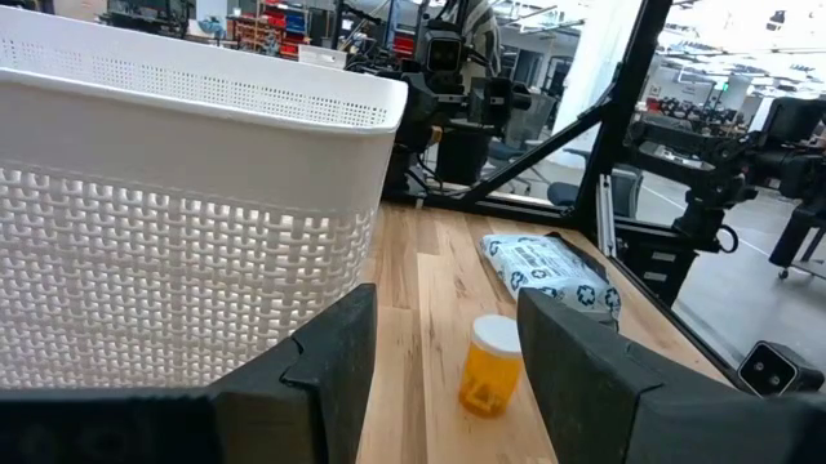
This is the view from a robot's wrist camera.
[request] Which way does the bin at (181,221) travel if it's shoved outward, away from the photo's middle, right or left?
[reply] left
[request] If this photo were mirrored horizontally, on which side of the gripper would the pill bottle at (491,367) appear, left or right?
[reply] left
